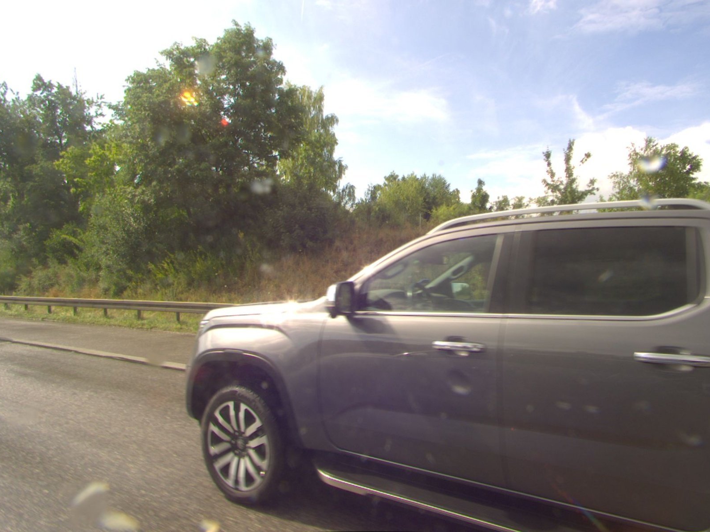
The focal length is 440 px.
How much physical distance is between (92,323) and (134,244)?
786 centimetres

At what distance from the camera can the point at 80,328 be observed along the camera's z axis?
518 inches

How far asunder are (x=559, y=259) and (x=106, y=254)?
23.8 metres

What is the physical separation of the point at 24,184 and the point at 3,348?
24.1m

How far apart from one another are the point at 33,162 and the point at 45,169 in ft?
22.3

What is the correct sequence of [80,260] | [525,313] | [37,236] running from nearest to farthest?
[525,313]
[80,260]
[37,236]

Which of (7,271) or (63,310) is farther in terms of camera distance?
(7,271)

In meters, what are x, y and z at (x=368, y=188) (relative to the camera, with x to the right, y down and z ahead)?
(0.70, -3.55, 20.78)

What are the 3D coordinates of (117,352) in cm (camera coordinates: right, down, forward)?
(-479, 168, 892)

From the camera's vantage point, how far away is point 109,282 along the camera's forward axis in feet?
72.9

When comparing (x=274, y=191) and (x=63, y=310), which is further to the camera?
(x=274, y=191)

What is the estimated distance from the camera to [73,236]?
84.8ft

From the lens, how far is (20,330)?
12.7 m

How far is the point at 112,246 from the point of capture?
2126 centimetres

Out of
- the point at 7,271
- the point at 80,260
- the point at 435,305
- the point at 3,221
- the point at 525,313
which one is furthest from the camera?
the point at 3,221

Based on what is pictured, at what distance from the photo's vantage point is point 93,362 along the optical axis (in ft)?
25.7

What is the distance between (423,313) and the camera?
8.36 feet

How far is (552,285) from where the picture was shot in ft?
6.78

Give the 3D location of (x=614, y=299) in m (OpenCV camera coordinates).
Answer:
(1.10, 0.14, 1.81)

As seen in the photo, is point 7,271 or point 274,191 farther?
point 7,271

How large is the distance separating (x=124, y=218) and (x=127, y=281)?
3.29m

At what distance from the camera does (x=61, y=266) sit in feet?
83.3

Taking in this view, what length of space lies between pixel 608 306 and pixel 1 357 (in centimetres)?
1033
